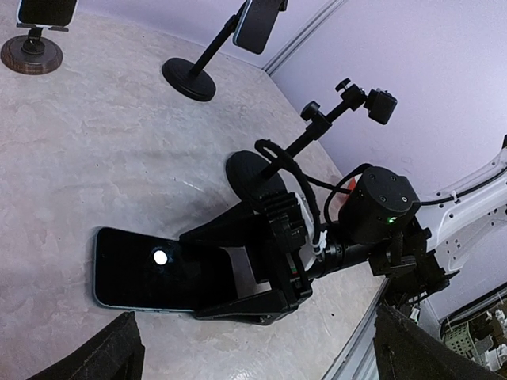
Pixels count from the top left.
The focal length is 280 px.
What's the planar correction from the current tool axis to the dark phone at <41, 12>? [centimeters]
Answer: Left by 23.9 cm, up by 17.7 cm
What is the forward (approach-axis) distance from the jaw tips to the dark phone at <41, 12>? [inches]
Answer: 8.3 in
